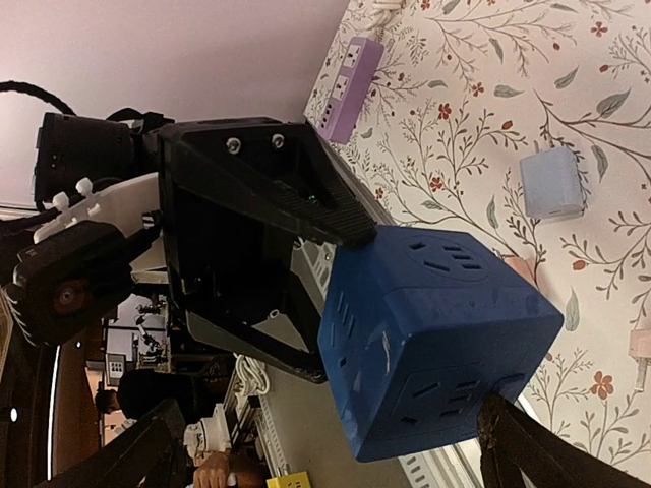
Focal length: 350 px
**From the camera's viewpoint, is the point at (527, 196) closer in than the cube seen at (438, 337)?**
No.

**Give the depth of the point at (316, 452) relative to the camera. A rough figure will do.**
49 cm.

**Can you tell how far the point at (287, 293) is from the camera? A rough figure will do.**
18 cm.

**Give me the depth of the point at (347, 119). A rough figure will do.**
47 cm.

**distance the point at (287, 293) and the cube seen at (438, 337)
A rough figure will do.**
12 cm.

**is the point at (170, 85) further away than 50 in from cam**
No.

